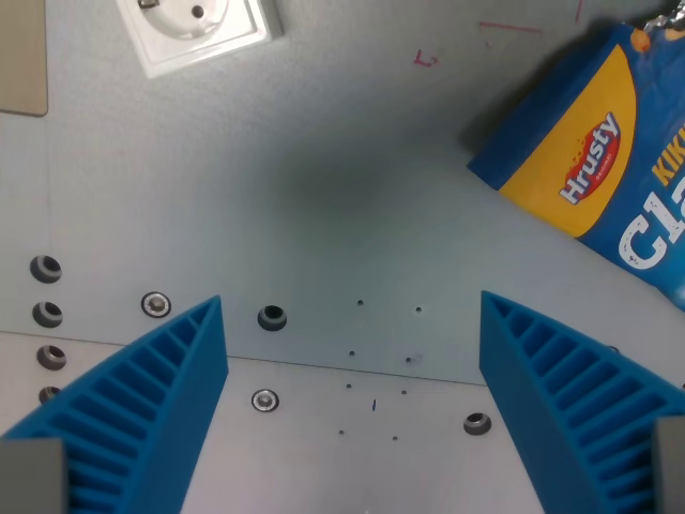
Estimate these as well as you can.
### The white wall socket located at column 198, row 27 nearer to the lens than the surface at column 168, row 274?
Yes.

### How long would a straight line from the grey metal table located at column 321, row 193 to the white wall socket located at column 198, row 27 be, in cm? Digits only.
10.7

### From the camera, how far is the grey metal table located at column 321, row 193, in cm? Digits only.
36.9

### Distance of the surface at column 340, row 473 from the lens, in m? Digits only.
0.457

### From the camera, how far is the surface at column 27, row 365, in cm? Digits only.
41.4

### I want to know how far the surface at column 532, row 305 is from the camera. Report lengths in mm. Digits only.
404

